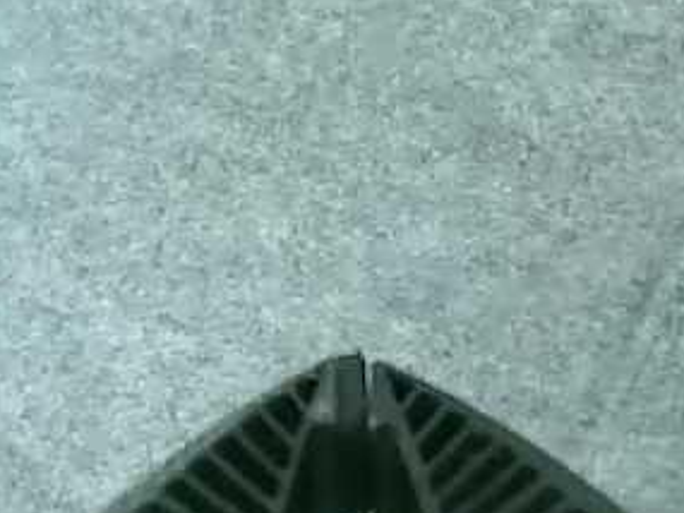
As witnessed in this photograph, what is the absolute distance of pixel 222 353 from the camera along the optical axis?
33.1 cm

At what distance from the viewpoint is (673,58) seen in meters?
0.320

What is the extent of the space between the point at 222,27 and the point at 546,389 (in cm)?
15.7

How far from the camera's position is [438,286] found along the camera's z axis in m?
0.321

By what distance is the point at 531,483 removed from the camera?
10.7 cm

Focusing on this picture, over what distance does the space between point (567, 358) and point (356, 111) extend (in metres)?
0.101

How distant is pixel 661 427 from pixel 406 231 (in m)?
0.093

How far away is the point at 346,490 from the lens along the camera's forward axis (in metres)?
0.123

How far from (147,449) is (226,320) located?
44mm

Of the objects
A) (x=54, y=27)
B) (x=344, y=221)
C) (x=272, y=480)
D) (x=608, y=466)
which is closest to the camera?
(x=272, y=480)

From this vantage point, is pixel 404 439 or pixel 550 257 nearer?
pixel 404 439

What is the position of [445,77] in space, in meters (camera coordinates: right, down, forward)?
(0.032, -0.056, 0.335)

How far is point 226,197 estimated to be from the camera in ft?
1.124

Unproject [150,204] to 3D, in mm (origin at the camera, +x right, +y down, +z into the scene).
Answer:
(-60, -16, 347)

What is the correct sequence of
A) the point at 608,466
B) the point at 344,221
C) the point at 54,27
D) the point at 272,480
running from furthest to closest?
1. the point at 54,27
2. the point at 344,221
3. the point at 608,466
4. the point at 272,480

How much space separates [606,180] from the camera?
12.47 inches

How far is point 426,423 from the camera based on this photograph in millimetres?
123

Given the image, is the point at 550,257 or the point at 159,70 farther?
the point at 159,70

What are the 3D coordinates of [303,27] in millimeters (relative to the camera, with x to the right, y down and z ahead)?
(-12, -74, 350)

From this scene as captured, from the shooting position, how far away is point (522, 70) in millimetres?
329

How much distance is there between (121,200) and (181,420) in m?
0.073

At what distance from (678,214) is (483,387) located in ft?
0.249

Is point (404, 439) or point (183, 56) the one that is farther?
point (183, 56)
